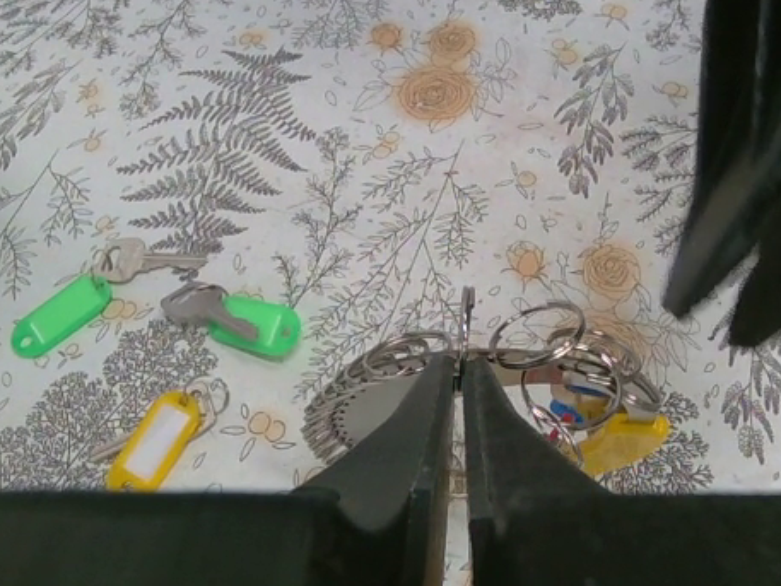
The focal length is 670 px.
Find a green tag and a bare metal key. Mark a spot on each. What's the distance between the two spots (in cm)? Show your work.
Green tag: at (79, 303), depth ≈ 30.2 cm
Bare metal key: at (123, 258), depth ≈ 31.6 cm
Offset in the image plane ≈ 2.5 cm
Depth offset = 31.6 - 30.2 = 1.4 cm
Total distance = √(offset in the image plane² + depth offset²) = √(2.5² + 1.4²) = 2.9 cm
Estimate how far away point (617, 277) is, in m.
0.30
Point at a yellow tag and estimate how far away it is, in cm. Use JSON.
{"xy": [144, 463], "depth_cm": 26.5}
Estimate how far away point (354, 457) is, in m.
0.09
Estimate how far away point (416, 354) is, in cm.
15.8
